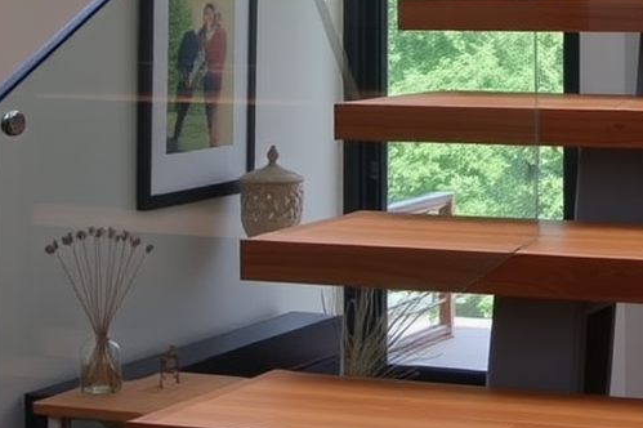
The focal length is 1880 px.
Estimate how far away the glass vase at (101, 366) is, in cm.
273.2
